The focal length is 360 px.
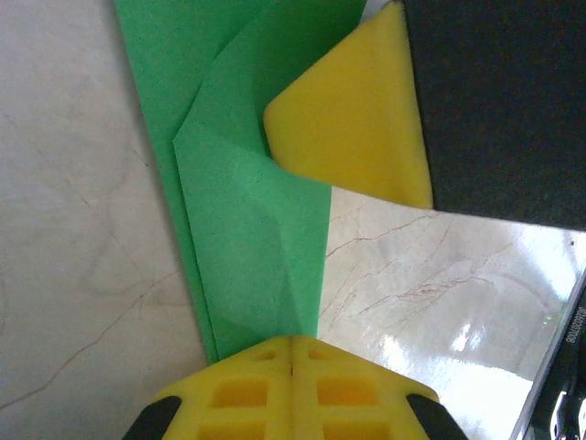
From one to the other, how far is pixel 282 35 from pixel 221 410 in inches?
3.23

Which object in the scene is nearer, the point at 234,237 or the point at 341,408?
the point at 341,408

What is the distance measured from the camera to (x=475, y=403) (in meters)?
0.182

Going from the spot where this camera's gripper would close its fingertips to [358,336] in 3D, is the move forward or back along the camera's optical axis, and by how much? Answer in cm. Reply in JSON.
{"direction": "forward", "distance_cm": 2.4}

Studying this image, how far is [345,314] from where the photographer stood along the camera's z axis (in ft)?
0.367

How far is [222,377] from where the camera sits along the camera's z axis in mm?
71

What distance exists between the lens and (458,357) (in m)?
0.166

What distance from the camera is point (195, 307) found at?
0.260 feet

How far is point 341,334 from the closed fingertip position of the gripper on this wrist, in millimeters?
25

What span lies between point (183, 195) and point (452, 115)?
0.171 feet

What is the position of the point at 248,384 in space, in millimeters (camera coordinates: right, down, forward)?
(-8, 33, 72)

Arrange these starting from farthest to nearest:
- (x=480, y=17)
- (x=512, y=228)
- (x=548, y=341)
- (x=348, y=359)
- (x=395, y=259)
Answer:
1. (x=548, y=341)
2. (x=512, y=228)
3. (x=395, y=259)
4. (x=348, y=359)
5. (x=480, y=17)

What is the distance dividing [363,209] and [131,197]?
71 millimetres

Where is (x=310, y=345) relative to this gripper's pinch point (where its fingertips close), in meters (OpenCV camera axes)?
(0.005, -0.006, -0.009)

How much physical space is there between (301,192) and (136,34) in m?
0.050

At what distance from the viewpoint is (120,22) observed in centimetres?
6.5

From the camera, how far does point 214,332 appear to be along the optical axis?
8.1 centimetres

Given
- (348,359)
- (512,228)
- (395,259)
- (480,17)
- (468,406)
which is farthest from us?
(512,228)

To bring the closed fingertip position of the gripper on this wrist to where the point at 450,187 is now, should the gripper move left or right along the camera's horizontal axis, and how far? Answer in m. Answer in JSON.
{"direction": "right", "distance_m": 0.027}

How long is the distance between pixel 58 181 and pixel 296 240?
0.054 m

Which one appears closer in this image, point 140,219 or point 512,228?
point 140,219

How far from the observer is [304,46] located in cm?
9.2

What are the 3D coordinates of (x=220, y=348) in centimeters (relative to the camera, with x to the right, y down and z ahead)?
(-1.6, 2.9, 8.2)

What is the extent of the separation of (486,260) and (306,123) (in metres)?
0.149

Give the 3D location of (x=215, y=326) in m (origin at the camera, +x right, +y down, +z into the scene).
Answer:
(-0.016, 0.024, 0.081)

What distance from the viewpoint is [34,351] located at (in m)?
0.060

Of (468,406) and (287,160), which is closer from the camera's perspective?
(287,160)
